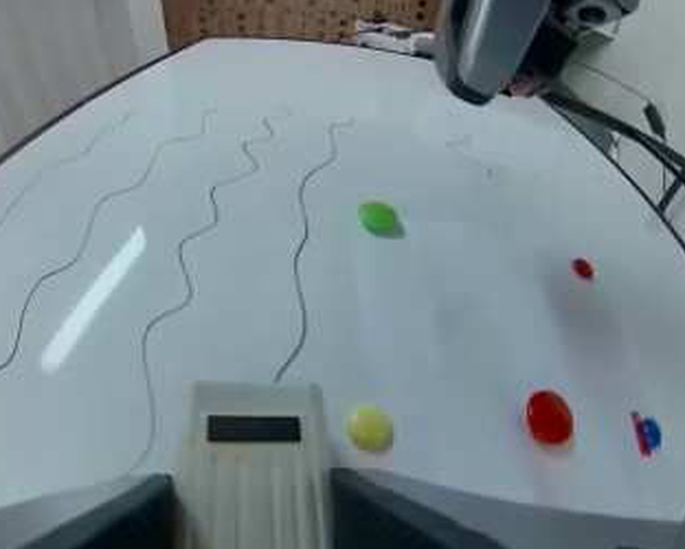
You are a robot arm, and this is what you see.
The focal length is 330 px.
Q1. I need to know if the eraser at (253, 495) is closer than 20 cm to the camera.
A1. yep

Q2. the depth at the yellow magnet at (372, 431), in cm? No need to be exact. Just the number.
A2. 14

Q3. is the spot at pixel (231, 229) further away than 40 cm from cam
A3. nope

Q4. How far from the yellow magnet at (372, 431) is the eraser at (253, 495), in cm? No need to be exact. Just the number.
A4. 7

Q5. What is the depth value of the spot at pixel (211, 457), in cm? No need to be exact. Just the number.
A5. 9

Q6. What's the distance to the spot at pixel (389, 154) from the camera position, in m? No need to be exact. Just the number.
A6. 0.34

